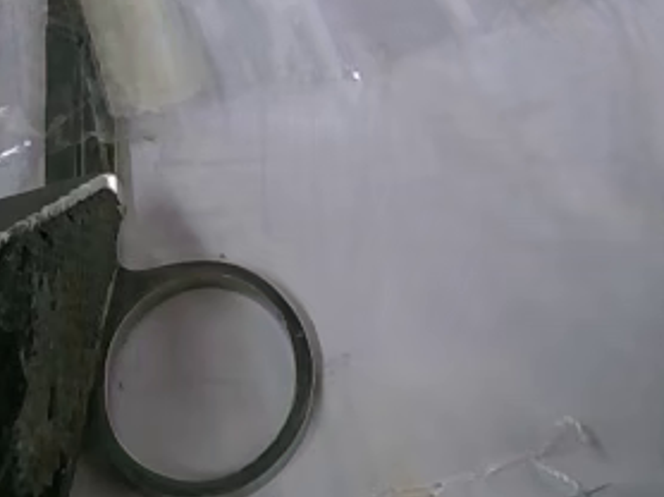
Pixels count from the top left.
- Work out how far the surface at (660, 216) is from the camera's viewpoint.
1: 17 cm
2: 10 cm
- 2
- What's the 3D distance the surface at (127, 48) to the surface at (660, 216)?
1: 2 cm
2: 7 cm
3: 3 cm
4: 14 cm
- 2
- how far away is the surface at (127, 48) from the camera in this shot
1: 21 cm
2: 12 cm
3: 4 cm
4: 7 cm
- 2
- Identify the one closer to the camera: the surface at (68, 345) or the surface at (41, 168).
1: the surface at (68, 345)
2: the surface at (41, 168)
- 1
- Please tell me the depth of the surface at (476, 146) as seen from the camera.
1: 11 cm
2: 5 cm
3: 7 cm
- 1
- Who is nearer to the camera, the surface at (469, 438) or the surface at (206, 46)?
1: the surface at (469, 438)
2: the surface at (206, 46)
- 1
